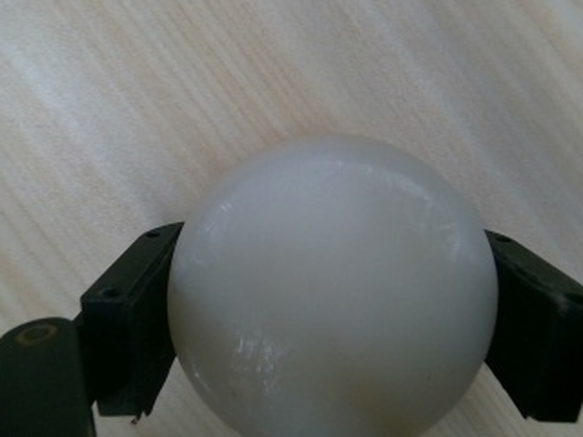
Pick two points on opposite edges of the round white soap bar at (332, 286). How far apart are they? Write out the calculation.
Actual span ≈ 6.2 cm
Opposite edges: (170, 286), (496, 286)
Span in pixels = 496 − 170 = 326 px
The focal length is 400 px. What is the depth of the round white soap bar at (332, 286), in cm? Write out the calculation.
Distance from the camera = focal length × actual span / span in pixels = 400 × 6.2 / 326 = 7.6 cm
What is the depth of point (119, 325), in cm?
6.5
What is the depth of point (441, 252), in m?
0.072
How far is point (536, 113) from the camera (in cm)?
10.3
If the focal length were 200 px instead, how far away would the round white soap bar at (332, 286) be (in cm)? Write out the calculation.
Distance from the camera = focal length × actual span / span in pixels = 200 × 6.2 / 326 = 3.8 cm
